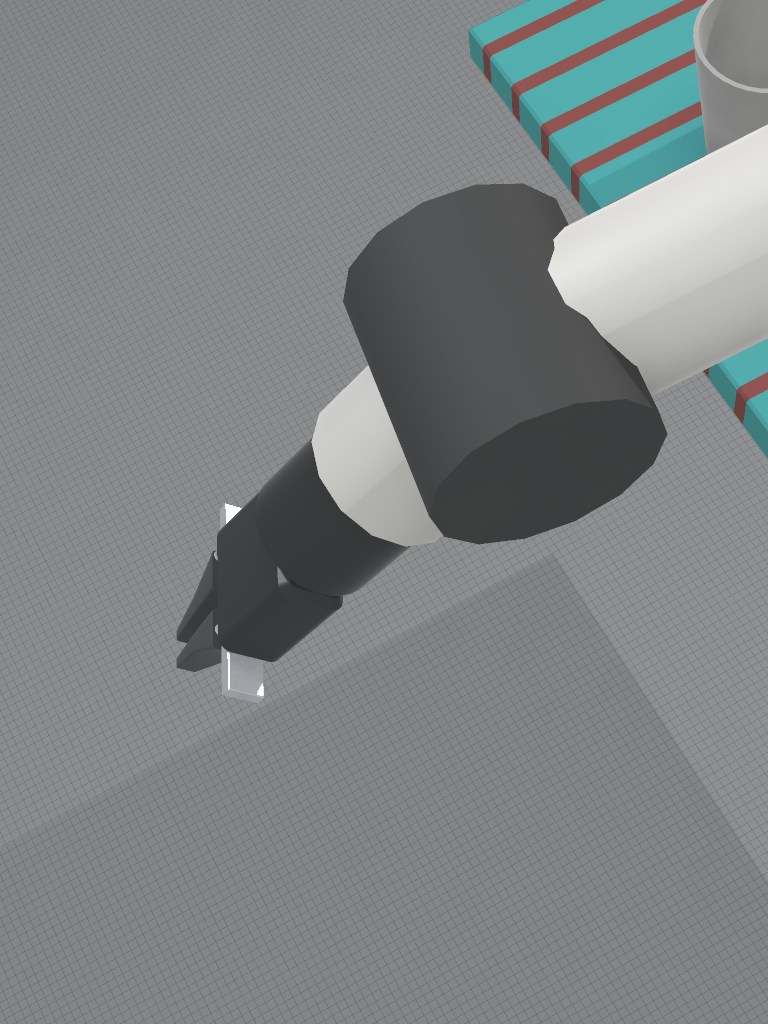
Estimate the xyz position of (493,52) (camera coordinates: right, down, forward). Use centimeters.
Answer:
(7.0, -29.4, 119.2)

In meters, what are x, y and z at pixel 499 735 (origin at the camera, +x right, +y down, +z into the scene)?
(0.116, 0.224, 1.869)

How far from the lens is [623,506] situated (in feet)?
6.466

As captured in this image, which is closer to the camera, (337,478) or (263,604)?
(337,478)

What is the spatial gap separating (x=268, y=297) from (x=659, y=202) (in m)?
1.558

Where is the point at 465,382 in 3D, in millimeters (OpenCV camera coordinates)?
(25, -40, 580)

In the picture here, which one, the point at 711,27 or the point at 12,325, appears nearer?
the point at 711,27

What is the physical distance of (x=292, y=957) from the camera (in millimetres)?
1789

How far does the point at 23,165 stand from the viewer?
2254mm

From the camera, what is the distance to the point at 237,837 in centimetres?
184.8

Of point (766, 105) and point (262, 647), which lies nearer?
point (262, 647)

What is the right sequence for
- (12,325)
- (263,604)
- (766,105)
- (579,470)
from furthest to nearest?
(12,325) > (766,105) > (263,604) > (579,470)

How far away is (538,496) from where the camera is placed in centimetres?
61.3

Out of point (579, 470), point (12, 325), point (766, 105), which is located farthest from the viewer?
point (12, 325)

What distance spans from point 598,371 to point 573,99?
631mm

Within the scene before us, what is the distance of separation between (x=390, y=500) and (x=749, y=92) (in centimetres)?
50.3

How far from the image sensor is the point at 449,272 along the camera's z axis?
59.4cm

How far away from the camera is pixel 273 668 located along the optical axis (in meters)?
1.926

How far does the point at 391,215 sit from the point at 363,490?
156.7 centimetres

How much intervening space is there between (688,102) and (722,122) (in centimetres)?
8.5

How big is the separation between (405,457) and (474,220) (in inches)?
3.15

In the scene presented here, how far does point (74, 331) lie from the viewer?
7.016 ft

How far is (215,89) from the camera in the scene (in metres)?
2.279
